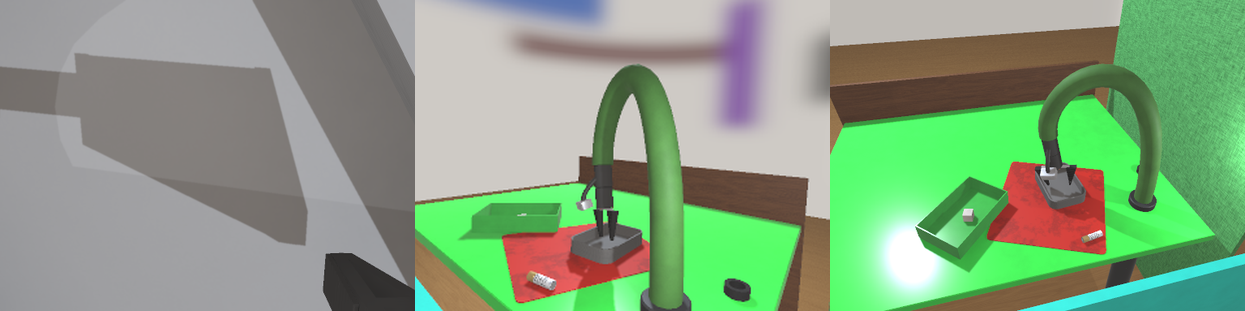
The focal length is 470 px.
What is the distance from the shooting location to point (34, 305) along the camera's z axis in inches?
5.05

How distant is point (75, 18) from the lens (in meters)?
0.102

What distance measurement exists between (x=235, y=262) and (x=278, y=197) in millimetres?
20

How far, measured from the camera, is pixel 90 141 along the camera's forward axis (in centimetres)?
11.0

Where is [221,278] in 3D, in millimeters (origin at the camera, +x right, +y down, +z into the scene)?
(3, 30, 115)

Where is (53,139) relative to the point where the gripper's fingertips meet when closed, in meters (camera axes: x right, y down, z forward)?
(-0.024, -0.028, 0.016)

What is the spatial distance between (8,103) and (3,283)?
2.01 inches

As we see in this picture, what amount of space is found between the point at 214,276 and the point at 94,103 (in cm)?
5.0

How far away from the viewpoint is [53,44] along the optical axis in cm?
10.5

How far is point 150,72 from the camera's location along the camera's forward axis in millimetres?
103

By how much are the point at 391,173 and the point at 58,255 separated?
0.083 m

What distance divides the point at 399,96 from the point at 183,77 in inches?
1.73

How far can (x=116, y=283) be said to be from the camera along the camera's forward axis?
121 millimetres

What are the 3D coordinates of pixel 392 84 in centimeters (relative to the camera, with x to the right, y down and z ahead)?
(3.6, -1.4, 9.5)

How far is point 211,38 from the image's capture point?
9.8 centimetres

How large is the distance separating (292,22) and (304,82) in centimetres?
1.2

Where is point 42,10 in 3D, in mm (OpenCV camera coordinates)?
(-36, -32, 103)

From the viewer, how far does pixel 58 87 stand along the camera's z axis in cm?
10.7

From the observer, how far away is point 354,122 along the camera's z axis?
0.098 m

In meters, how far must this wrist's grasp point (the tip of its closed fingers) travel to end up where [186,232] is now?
0.020
